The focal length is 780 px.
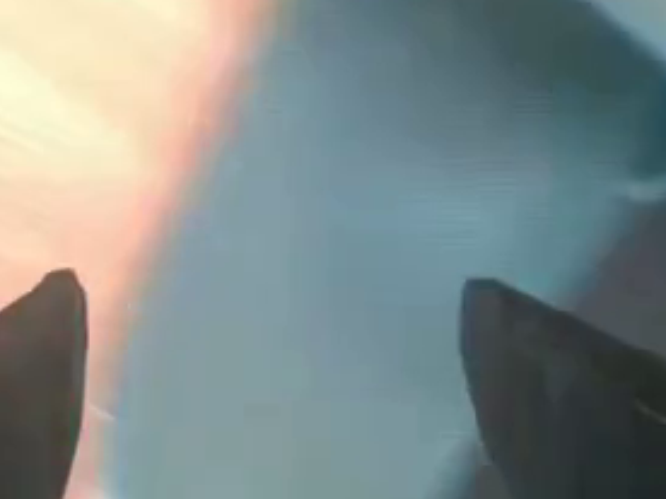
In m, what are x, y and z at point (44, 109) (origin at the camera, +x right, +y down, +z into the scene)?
(-0.117, -0.057, 0.305)

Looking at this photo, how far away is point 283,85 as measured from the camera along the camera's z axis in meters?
0.17

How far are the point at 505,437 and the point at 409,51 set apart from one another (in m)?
0.10

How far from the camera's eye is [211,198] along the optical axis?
16.8cm

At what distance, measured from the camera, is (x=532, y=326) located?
10.0cm

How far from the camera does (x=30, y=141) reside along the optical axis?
11.95 inches

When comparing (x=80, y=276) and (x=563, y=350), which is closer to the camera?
(x=563, y=350)

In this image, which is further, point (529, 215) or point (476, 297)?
point (529, 215)

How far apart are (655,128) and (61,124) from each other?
21.6cm

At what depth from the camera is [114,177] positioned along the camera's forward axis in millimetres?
318

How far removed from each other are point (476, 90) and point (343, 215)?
44 mm

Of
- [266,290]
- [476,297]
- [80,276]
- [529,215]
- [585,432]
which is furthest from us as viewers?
[80,276]

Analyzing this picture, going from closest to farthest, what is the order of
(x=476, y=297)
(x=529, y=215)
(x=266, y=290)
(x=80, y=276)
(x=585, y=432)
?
(x=585, y=432), (x=476, y=297), (x=266, y=290), (x=529, y=215), (x=80, y=276)

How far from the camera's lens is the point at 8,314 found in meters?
0.09

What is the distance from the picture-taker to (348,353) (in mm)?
179

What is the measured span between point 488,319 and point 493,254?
3.42 inches

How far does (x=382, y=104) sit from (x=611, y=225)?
0.07 meters

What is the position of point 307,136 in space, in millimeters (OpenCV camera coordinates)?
(-6, -25, 173)

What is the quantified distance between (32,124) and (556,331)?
0.26 m

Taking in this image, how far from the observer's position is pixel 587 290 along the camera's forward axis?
0.20 meters

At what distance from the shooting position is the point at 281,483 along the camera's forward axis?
0.17 m

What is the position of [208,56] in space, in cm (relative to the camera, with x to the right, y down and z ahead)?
(-5.3, -8.3, 32.9)

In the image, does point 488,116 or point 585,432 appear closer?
point 585,432
